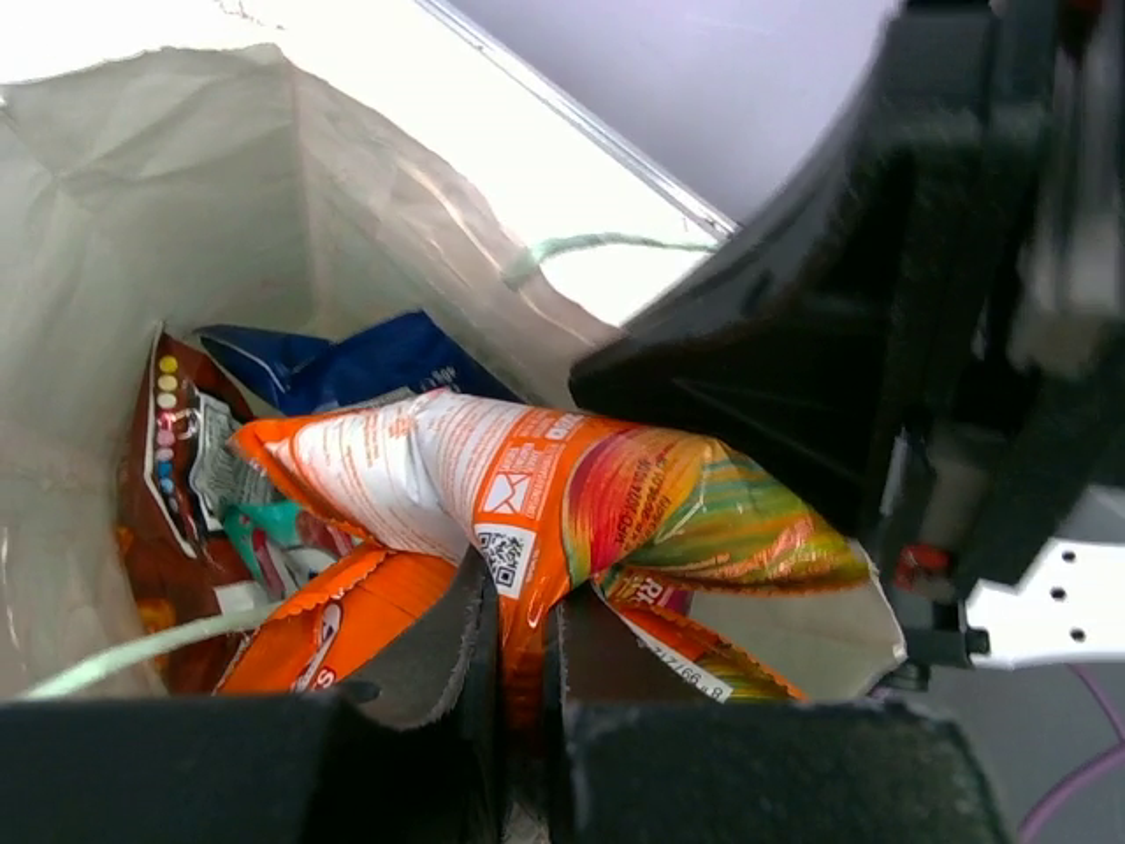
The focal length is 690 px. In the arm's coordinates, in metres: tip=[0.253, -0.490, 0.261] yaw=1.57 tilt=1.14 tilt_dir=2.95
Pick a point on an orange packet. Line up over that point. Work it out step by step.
Orange packet: pixel (373, 593)
Spot straight below the gripper: (536, 540)
Offset right in the picture ≈ -0.033 m
Offset up in the picture ≈ -0.011 m
Picture right, in the arm's axes = (cos(yaw), sin(yaw)) = (cos(1.57), sin(1.57)) = (0.001, 1.000)
Picture up, in the arm's axes = (-sin(yaw), cos(yaw)) = (-1.000, 0.001)
Move = offset right × picture right + offset up × picture up = -0.033 × (0.001, 1.000) + (-0.011) × (-1.000, 0.001) = (0.011, -0.033) m
Target = tip + move = (0.253, -0.490) + (0.011, -0.033) = (0.264, -0.523) m
Length of the move = √(0.011² + (-0.033)²) = 0.035 m
Lined up to begin with (within 0.02 m)? 0.035 ≥ 0.02, so no
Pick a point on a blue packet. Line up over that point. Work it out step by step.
Blue packet: pixel (399, 359)
Spot straight below the gripper: (536, 540)
Offset right in the picture ≈ -0.022 m
Offset up in the picture ≈ 0.061 m
Picture right, in the arm's axes = (cos(yaw), sin(yaw)) = (cos(1.57), sin(1.57)) = (0.001, 1.000)
Picture up, in the arm's axes = (-sin(yaw), cos(yaw)) = (-1.000, 0.001)
Move = offset right × picture right + offset up × picture up = -0.022 × (0.001, 1.000) + 0.061 × (-1.000, 0.001) = (-0.061, -0.022) m
Target = tip + move = (0.253, -0.490) + (-0.061, -0.022) = (0.192, -0.512) m
Length of the move = √((-0.061)² + (-0.022)²) = 0.065 m
Lined up to begin with (within 0.02 m)? 0.065 ≥ 0.02, so no
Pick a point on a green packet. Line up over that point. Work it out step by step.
Green packet: pixel (283, 544)
Spot straight below the gripper: (536, 540)
Offset right in the picture ≈ -0.050 m
Offset up in the picture ≈ 0.009 m
Picture right, in the arm's axes = (cos(yaw), sin(yaw)) = (cos(1.57), sin(1.57)) = (0.001, 1.000)
Picture up, in the arm's axes = (-sin(yaw), cos(yaw)) = (-1.000, 0.001)
Move = offset right × picture right + offset up × picture up = -0.050 × (0.001, 1.000) + 0.009 × (-1.000, 0.001) = (-0.009, -0.050) m
Target = tip + move = (0.253, -0.490) + (-0.009, -0.050) = (0.244, -0.540) m
Length of the move = √((-0.009)² + (-0.050)²) = 0.051 m
Lined up to begin with (within 0.02 m)? 0.051 ≥ 0.02, so no
